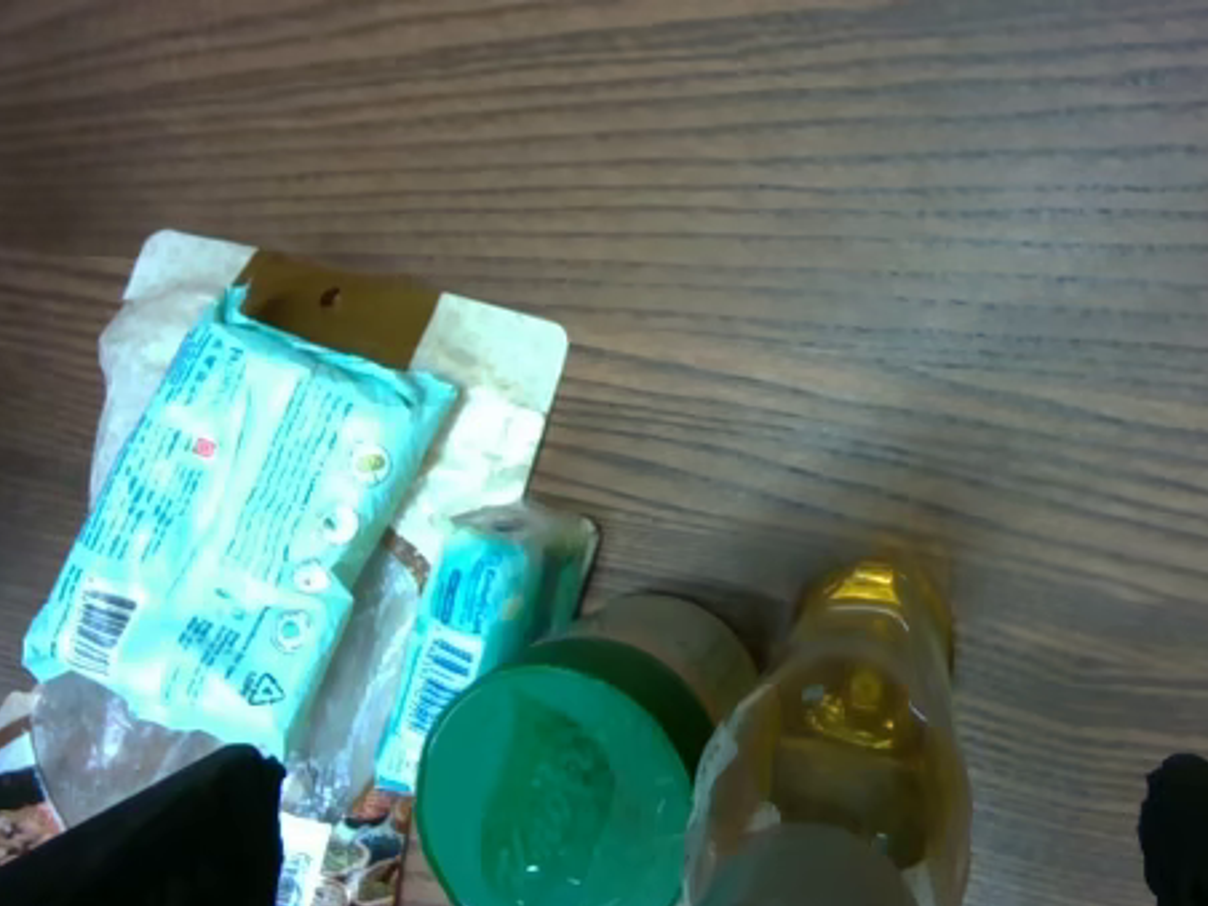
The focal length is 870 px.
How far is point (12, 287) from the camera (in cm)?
30.9
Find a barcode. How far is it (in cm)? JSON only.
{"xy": [105, 610], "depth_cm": 23.9}
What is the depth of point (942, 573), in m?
0.245
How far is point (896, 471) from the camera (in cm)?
24.6
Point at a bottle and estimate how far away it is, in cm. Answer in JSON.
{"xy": [829, 816], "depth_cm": 11.5}
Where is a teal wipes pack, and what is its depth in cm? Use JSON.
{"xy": [193, 616], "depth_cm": 24.4}
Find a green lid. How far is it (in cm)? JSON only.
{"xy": [551, 776], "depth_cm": 18.4}
